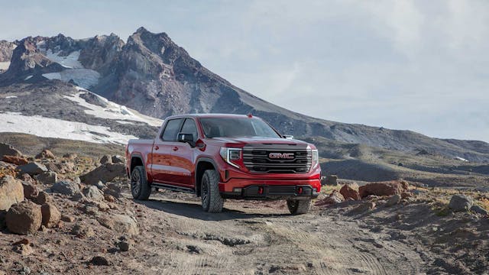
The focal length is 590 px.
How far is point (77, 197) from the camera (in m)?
10.074
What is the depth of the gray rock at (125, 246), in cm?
790.2
